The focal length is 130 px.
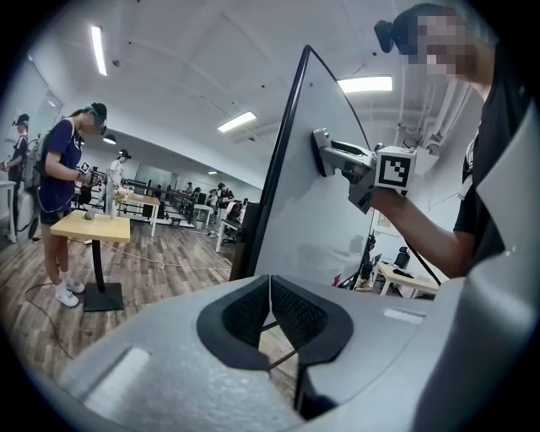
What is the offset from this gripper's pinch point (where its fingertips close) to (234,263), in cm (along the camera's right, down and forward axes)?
(-7.6, 3.9, 11.6)

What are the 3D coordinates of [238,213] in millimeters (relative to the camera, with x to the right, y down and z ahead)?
(-808, -21, 3129)

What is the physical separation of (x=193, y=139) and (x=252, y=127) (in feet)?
5.841

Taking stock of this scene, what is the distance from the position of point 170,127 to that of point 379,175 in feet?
14.492

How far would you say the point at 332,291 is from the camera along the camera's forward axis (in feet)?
0.222

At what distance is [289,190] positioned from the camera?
0.264 meters

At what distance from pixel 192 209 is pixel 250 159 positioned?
2588 mm

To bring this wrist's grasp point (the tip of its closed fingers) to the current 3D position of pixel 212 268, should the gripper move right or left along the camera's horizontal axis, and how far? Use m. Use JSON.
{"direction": "left", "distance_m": 1.039}

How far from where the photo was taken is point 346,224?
1.734ft

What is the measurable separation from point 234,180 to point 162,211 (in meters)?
2.652

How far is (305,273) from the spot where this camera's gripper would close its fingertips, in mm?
305

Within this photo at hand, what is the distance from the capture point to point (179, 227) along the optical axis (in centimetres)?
346.5

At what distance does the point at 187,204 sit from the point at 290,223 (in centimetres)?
451.0

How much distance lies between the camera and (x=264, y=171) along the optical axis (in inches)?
184.27

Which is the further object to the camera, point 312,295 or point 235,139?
point 235,139

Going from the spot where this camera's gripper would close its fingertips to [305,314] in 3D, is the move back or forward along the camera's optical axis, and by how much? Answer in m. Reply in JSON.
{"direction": "back", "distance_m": 0.046}

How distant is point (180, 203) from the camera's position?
383.2 centimetres

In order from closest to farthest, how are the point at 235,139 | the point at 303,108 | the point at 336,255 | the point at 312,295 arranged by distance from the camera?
the point at 312,295, the point at 303,108, the point at 336,255, the point at 235,139

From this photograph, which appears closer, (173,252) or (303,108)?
(303,108)

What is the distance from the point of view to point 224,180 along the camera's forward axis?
4.281 metres

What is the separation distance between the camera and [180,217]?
3.722 metres

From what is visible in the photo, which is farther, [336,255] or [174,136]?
[174,136]

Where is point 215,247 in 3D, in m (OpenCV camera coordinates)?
(-1.384, 0.830, 3.007)

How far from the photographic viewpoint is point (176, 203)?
384.8cm

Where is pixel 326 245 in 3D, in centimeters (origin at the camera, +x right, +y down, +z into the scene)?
(19.7, 11.1, 42.5)

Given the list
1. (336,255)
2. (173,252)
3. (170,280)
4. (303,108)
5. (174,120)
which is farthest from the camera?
(174,120)

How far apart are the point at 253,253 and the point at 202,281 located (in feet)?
6.292
